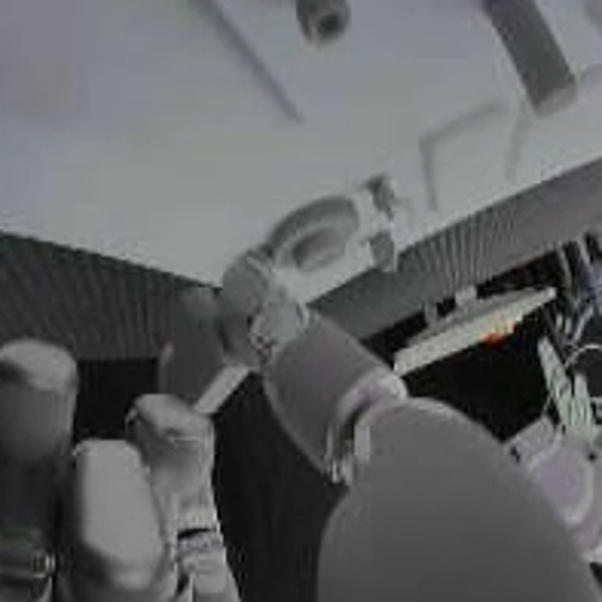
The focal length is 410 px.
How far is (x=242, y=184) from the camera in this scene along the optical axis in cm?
20.4

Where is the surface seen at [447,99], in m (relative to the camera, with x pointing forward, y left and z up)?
(0.197, -0.072, 0.082)

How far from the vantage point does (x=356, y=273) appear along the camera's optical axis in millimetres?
413

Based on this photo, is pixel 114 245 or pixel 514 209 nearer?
pixel 114 245

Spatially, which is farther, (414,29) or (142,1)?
(414,29)

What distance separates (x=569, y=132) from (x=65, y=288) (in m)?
0.341

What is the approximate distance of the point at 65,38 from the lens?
9.8cm

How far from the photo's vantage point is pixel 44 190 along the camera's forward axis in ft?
0.462

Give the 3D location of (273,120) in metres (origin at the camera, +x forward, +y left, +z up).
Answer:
(0.172, 0.010, 0.061)

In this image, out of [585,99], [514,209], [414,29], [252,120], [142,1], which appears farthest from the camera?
[514,209]

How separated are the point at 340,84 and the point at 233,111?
0.133ft

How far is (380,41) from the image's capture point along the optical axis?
0.139m

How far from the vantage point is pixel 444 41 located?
0.150m

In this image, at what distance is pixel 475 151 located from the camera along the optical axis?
25.0cm

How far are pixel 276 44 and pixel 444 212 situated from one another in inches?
9.83

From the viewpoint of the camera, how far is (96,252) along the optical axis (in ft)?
0.641

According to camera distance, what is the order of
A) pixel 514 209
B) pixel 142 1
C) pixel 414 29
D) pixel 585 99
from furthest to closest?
1. pixel 514 209
2. pixel 585 99
3. pixel 414 29
4. pixel 142 1

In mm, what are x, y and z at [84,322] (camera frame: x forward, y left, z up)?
(252, 143, -5)

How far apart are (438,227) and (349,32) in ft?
0.915

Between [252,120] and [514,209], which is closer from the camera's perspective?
[252,120]

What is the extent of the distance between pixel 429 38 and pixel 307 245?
13.3cm

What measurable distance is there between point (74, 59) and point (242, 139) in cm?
7.9

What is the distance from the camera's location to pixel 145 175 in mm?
165
